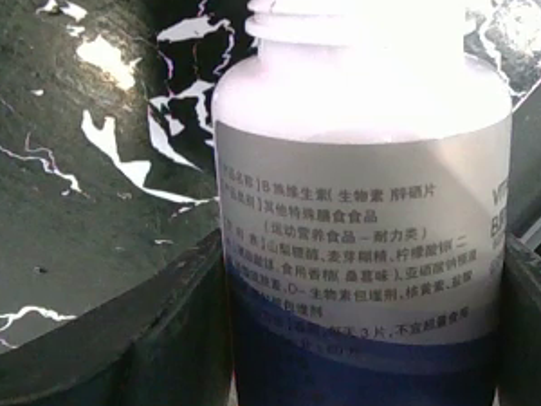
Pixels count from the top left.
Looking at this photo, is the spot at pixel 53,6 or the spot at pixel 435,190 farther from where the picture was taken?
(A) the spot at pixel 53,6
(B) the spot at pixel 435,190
A

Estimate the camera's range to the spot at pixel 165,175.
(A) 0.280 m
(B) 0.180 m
B

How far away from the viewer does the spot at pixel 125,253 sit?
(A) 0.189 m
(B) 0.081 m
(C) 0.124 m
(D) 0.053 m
A

